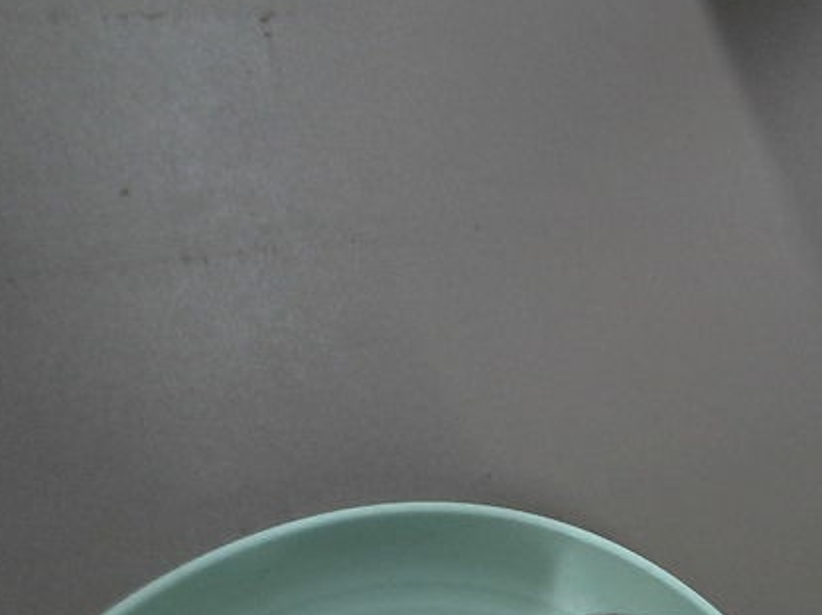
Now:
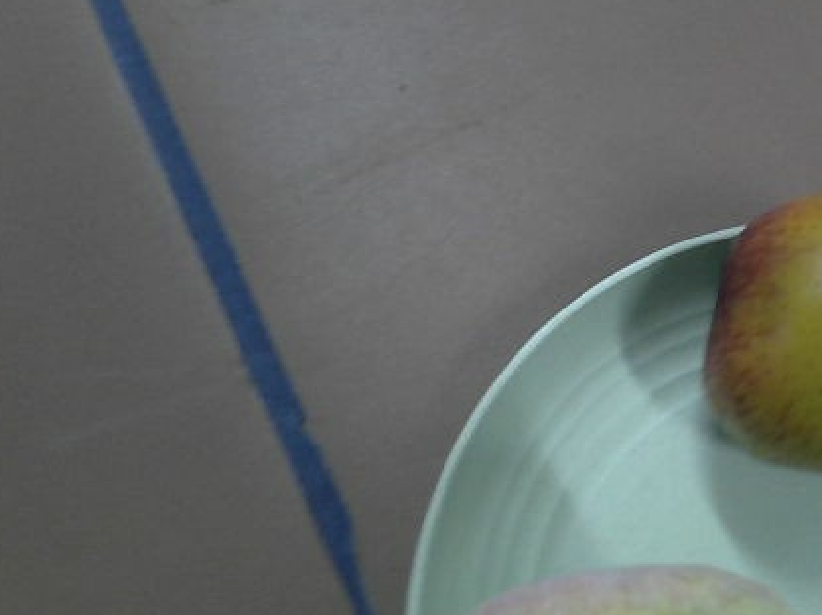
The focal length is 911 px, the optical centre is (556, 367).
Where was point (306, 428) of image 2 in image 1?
out of view
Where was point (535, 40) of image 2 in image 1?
[303, 187]
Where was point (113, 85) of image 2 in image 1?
out of view
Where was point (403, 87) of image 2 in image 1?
[126, 192]
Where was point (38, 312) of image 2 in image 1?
out of view
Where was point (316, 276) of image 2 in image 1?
out of view
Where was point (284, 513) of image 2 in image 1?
out of view
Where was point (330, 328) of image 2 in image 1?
out of view
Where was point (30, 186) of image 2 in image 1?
out of view
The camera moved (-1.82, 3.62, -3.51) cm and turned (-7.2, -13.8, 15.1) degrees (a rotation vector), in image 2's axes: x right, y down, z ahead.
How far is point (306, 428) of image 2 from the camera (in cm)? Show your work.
Same point in image 1: out of view, so can't triangulate
Depth by eye ≈ 27.0 cm
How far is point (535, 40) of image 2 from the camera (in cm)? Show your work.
Same point in image 1: (303, 187)
Lens distortion: small
With the camera's turn undone = (303, 187) rotated by (7.2, 13.8, -15.1) degrees = (471, 119)
Parallax in y = 119 - 40 = 79 px
Pixels from centre = 119 - 367 = -248 px
Depth = (focal length * move down - pixels from centre * move ahead) / parallax = (911 * 3.62 - (-248) * (-3.51)) / 79 = (3297.82 - 870.48) / 79 = 2427.34 / 79 = 30.7 cm
